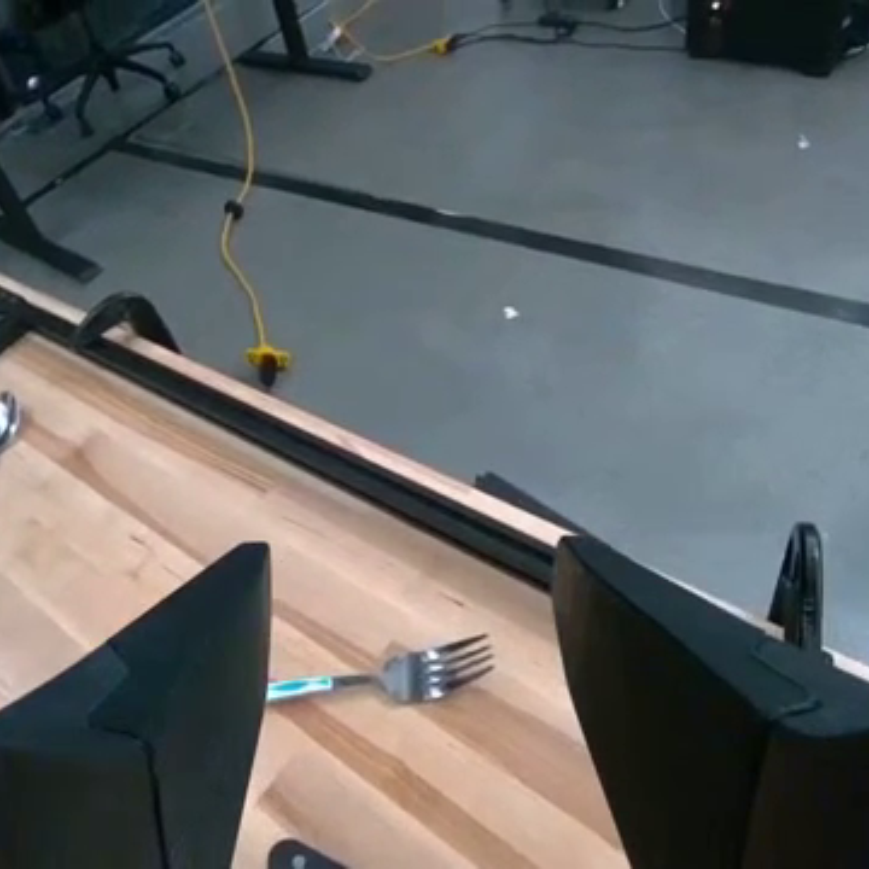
For alignment with the fork, what lateral step should the arm take, in centimeters? Number only. Count right as positive.

3.9

Would moving the gripper 60 cm in its pointing direction leave it still before the fork? True or false?

false

